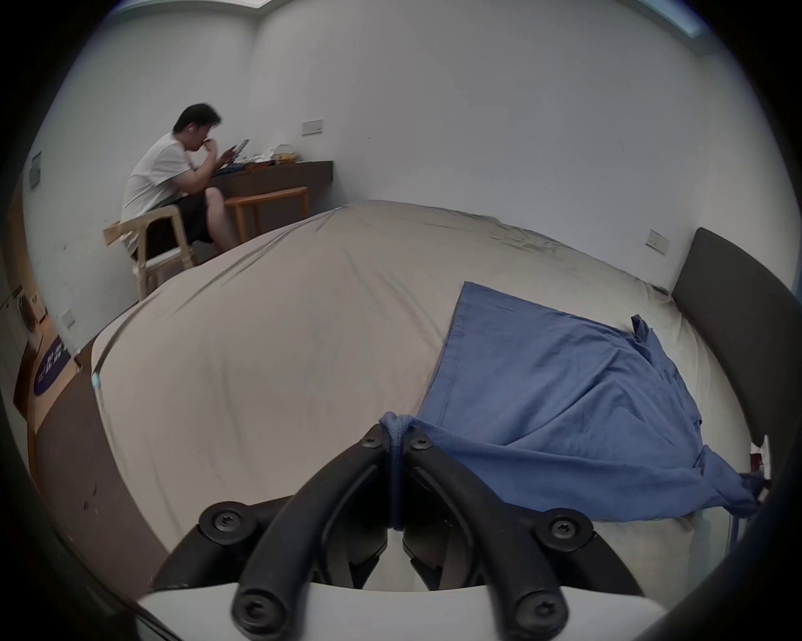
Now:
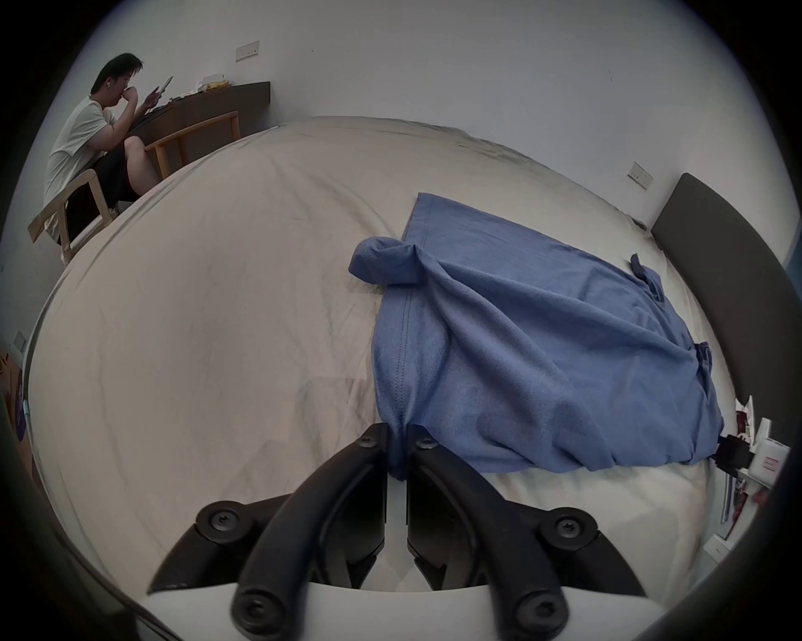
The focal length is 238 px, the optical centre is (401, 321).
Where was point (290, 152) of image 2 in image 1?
[358, 245]
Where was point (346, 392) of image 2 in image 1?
[403, 412]
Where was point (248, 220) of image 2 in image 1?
[339, 305]
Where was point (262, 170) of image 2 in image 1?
[340, 260]
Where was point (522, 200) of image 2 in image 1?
[535, 292]
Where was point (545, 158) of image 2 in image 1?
[569, 239]
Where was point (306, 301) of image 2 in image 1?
[383, 364]
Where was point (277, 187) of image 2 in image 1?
[355, 280]
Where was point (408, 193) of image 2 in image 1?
[446, 293]
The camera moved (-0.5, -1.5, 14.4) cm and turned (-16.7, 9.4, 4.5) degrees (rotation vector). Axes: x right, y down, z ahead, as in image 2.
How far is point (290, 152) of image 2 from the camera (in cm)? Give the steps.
Match in image 1: (358, 245)
Lens distortion: too large to triangulate
Depth ≈ 39.5 cm
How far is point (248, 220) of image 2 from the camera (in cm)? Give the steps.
Match in image 1: (339, 305)
Lens distortion: too large to triangulate
Depth ≈ 22.3 cm
